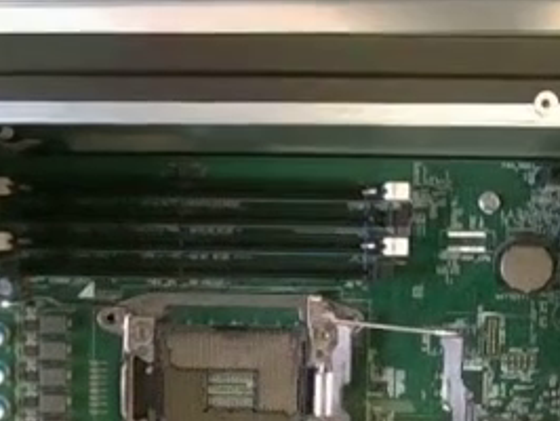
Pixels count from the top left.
Query: The surface at (392, 228) from the surface at (451, 205), distance (m)? Answer in JSON.
Result: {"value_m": 0.030}
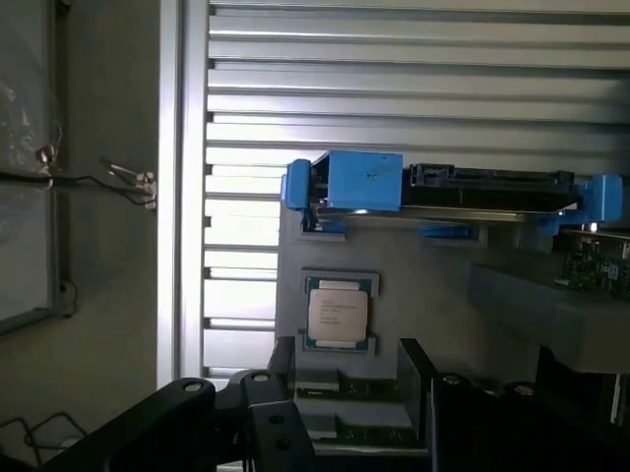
Query: The hard drive near (442, 187) from the cpu near (339, 314), distance (m)? Answer in JSON.
Result: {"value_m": 0.160}
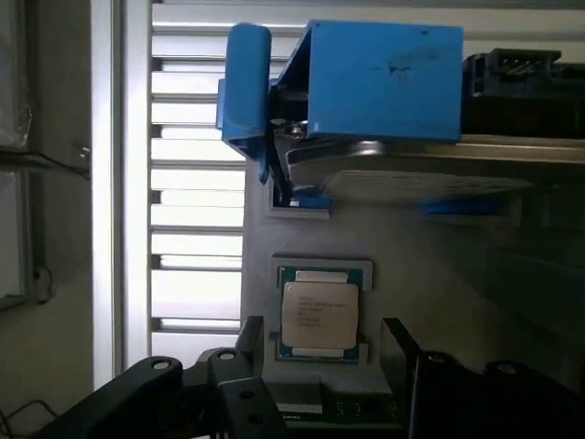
Query: The cpu near (319, 313) from the surface at (531, 164), distance (m)? Answer in JSON.
Result: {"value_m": 0.150}
